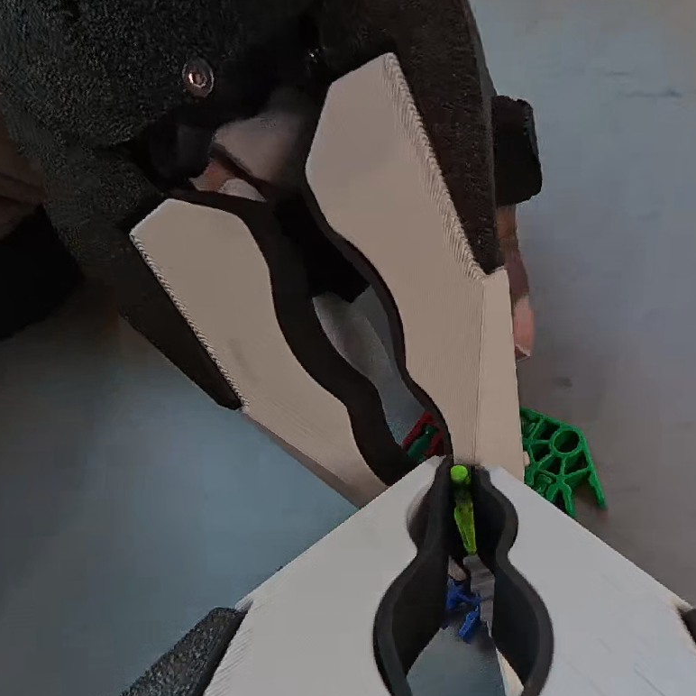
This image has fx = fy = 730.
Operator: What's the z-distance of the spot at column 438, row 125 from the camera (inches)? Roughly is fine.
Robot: 6 inches
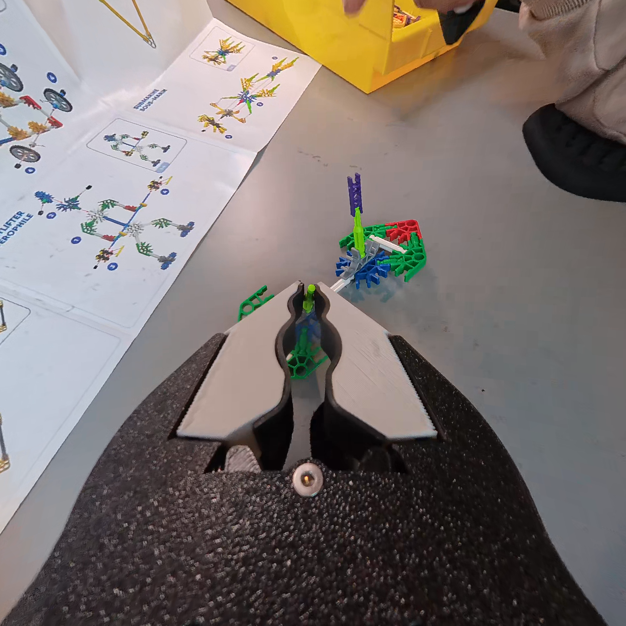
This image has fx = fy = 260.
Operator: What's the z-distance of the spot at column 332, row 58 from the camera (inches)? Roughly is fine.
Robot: 12 inches
